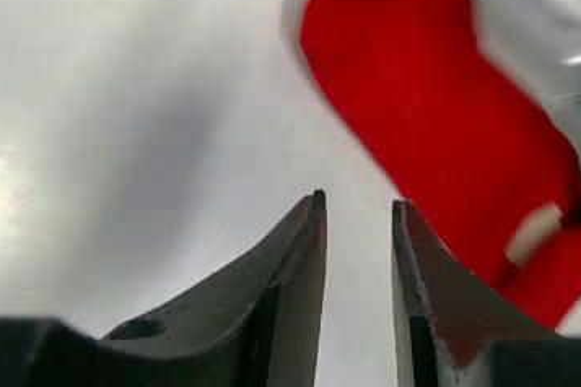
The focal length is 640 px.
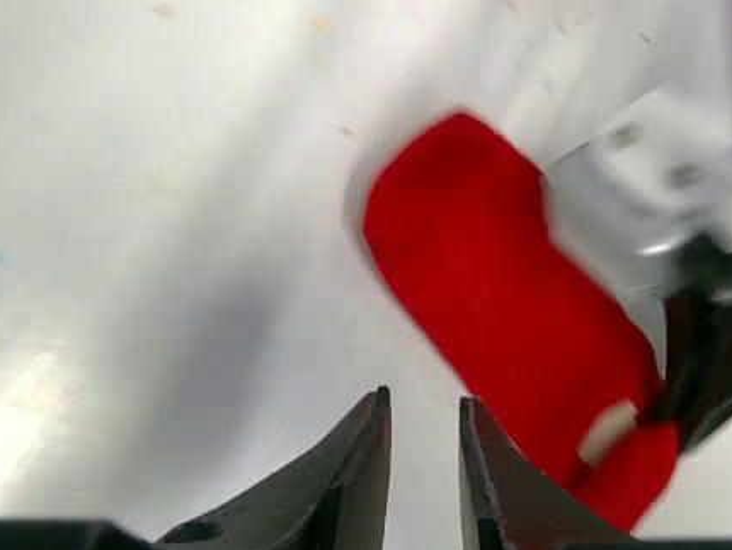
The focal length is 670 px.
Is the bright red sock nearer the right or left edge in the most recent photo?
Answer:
right
